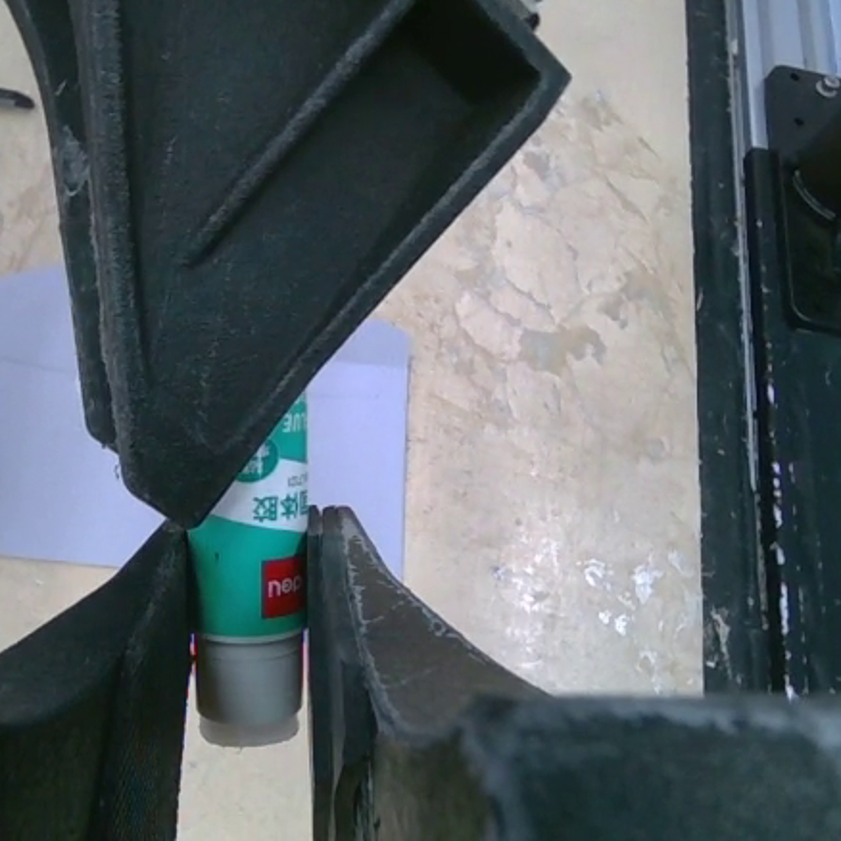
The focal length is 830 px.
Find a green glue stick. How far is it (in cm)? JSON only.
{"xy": [248, 609], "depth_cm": 12.3}
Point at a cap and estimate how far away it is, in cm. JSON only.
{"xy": [248, 672], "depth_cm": 12.4}
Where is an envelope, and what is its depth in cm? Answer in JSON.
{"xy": [18, 496], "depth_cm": 36.5}
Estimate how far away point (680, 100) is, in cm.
52.9
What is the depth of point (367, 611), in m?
0.101
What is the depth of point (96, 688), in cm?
7.4
